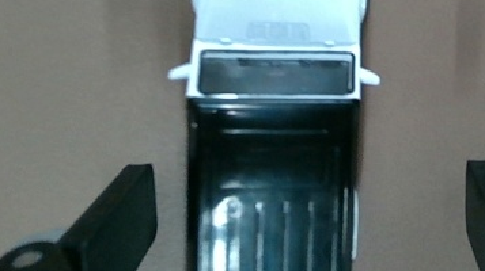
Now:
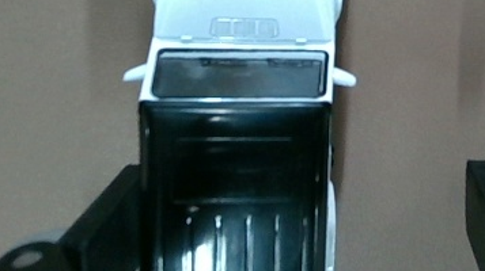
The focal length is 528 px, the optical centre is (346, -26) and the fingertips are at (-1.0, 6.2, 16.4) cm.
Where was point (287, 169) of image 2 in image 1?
[319, 160]
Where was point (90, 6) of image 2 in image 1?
[110, 4]
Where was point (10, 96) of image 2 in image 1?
[34, 90]
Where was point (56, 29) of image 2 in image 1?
[77, 26]
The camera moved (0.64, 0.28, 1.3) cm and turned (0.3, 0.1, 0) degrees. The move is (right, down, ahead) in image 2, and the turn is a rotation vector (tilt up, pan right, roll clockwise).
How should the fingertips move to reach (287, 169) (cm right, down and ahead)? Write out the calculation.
Same point in image 1: (319, 160)
Lens distortion: small
Corrected for the turn = (319, 160) rotated by (-0.3, -0.1, 0) degrees = (318, 163)
Shift in x = 318 − 287 = 31 px
Pixels from centre = 318 − 346 = -28 px
Depth = (focal length × move right − pixels from centre × move ahead) ÷ shift = (528 × 0.64 − (-28) × 1.3) ÷ 31 = (337.92 − (-36.4)) ÷ 31 = 374.32 ÷ 31 = 12.1 cm
Right of the camera = (x − centre x) × depth ÷ focal length = (287 − 346) × 12.1 ÷ 528 = -1.4 cm
Down from the camera = (y − centre y) × depth ÷ focal length = (169 − (-26)) × 12.1 ÷ 528 = 4.5 cm
Offset = (right, down, depth) − fingertips = (-1.4, 4.5, 12.1) − (-1.0, 6.2, 16.4) = (-0.4, -1.7, -4.3) cm
Would the fingertips close on that exact spot? no
